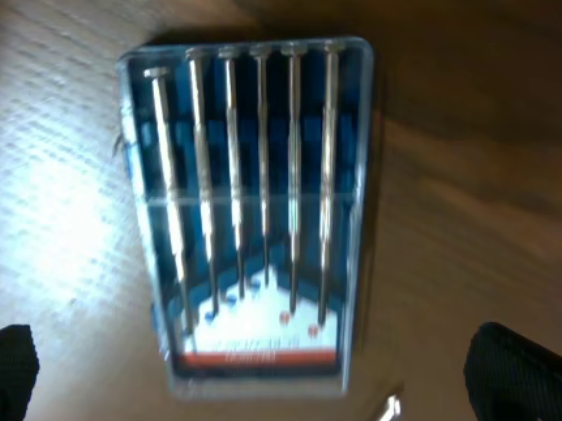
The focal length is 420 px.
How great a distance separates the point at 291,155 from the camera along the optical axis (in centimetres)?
13.5

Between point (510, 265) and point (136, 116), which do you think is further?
point (510, 265)

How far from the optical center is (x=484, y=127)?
0.14 m

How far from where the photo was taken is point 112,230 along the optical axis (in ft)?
0.49

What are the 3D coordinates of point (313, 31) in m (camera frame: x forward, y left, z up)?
(0.127, -0.009, 0.053)

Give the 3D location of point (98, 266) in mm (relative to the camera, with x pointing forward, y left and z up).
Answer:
(156, 70, -22)

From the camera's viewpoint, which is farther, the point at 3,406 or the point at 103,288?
the point at 103,288

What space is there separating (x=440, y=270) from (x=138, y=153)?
0.12 m

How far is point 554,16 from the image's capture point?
131 millimetres

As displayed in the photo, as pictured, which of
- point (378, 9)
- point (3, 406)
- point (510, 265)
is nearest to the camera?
point (3, 406)

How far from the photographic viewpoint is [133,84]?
0.403 ft

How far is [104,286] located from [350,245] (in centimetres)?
9.5

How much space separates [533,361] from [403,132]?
81mm

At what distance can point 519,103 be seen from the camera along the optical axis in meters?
0.14

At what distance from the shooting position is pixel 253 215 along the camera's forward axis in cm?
14.3

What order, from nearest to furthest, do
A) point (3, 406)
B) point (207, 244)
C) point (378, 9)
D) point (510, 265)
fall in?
point (3, 406)
point (378, 9)
point (207, 244)
point (510, 265)

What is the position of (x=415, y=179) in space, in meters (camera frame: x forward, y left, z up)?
(0.150, -0.045, 0.011)

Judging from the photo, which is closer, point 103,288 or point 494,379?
point 494,379

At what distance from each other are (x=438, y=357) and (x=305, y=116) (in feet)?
0.40

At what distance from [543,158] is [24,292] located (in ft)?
0.64

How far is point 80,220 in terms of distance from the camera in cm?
14.8

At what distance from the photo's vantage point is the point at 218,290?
15.6cm

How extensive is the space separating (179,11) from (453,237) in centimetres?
12.1
